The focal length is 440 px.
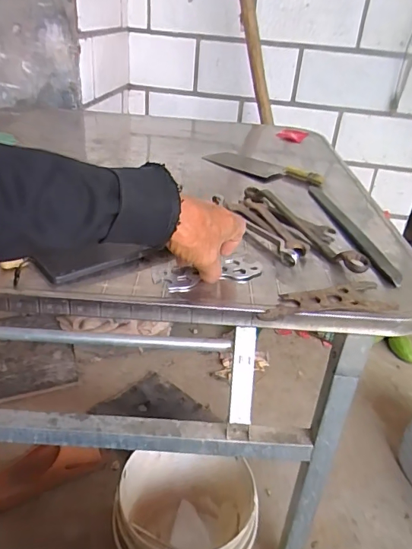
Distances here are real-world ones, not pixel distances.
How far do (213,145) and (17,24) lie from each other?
0.549 metres

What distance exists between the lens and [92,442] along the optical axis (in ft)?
1.862

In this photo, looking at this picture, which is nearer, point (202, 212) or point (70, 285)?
point (202, 212)

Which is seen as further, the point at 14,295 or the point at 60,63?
the point at 60,63

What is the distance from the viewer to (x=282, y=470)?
0.904 m

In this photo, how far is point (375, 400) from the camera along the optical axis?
3.483 feet

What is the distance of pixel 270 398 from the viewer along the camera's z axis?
1.087 m

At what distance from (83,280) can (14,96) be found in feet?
2.937

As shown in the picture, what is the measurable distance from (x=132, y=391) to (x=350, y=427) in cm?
49.7

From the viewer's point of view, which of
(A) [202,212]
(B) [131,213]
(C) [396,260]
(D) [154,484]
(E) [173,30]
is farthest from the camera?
(E) [173,30]

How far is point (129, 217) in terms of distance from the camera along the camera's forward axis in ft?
1.230

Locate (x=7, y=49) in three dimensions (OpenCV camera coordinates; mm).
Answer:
(-487, -553, 1085)

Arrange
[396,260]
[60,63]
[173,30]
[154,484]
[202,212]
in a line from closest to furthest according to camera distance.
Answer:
[202,212] → [396,260] → [154,484] → [60,63] → [173,30]

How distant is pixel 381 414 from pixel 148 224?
2.894ft

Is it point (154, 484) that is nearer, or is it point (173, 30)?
point (154, 484)

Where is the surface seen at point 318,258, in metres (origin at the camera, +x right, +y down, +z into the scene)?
(0.139, -0.020, 0.543)

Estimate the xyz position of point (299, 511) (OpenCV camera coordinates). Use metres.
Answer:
(0.133, 0.339, 0.631)

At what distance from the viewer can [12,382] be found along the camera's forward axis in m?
1.038

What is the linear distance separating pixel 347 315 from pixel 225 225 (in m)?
0.153

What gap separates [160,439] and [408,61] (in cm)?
119.3

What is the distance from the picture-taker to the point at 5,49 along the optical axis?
1.088 meters

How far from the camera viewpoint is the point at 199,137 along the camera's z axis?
1146 mm

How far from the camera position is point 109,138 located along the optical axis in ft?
3.703
